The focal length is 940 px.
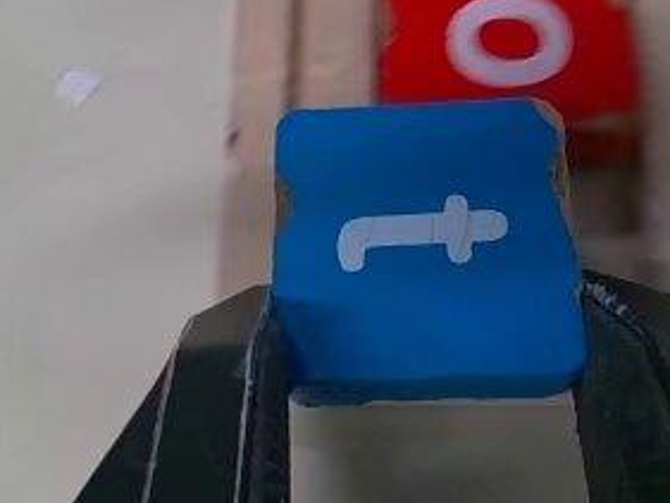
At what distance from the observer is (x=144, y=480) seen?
67 mm

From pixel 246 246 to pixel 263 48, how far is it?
2.9cm

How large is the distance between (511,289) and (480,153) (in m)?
0.016

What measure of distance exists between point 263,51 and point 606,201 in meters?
0.050

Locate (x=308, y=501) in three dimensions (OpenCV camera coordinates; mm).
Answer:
(-3, 28, 105)

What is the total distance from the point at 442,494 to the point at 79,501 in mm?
48

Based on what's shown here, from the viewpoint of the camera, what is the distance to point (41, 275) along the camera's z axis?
0.401 ft

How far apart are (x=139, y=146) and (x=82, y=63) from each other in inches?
0.66

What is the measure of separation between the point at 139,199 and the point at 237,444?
2.47 inches

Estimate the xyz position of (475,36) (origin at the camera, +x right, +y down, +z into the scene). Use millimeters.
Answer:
(18, -28, 122)

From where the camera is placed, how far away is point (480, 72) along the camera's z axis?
4.74 inches

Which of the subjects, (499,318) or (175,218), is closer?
(499,318)

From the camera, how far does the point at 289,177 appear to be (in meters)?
0.102

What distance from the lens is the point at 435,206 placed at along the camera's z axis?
98mm

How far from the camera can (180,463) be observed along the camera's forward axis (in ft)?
0.223

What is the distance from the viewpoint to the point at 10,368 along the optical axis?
0.118 metres

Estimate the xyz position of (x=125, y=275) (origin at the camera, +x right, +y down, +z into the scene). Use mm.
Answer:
(-27, 3, 121)

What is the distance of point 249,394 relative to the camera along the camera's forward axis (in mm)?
73

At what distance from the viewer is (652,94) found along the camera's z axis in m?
0.123
